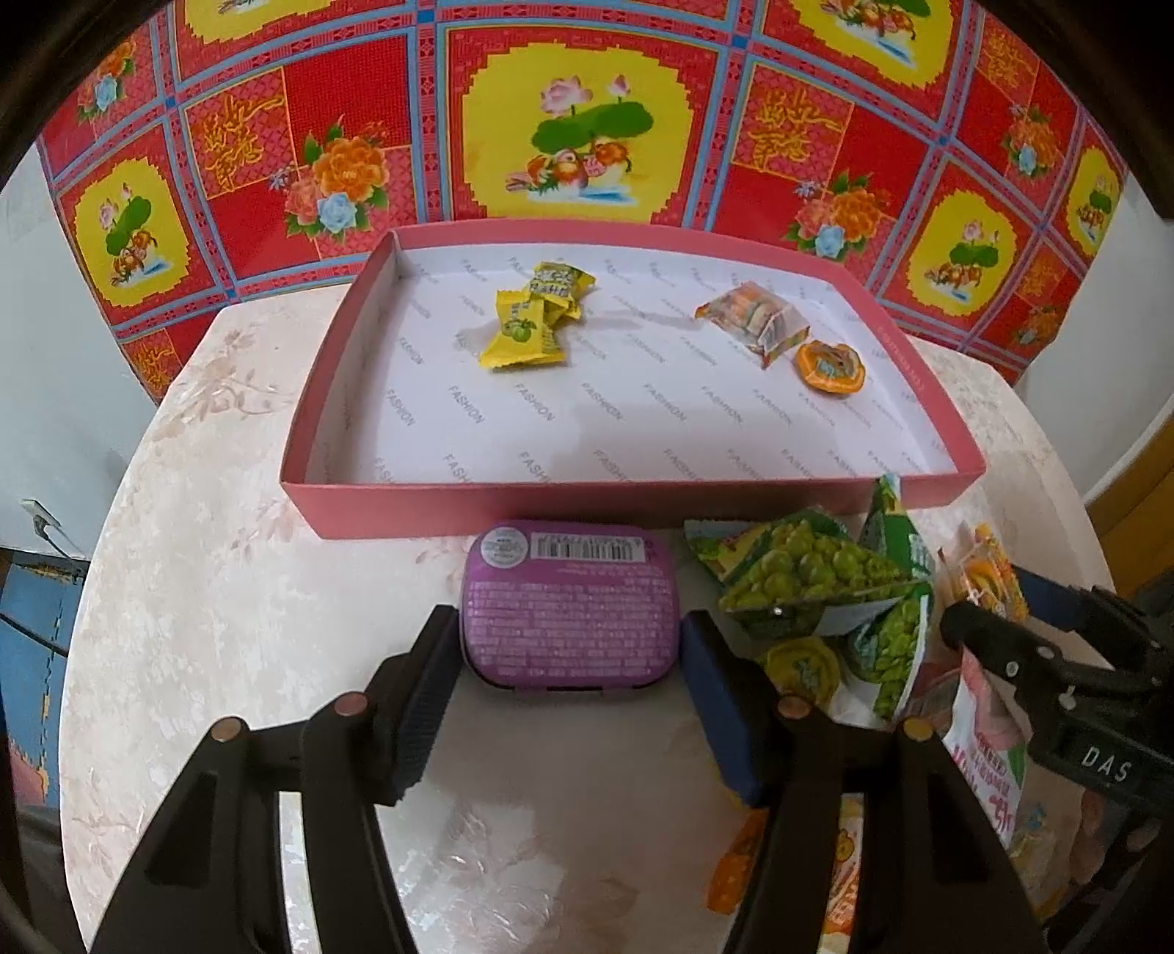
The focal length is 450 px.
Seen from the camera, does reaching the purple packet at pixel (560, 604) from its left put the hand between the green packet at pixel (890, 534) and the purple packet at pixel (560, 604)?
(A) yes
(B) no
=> (B) no
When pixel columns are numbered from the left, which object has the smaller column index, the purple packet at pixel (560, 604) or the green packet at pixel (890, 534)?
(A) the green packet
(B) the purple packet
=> (B) the purple packet
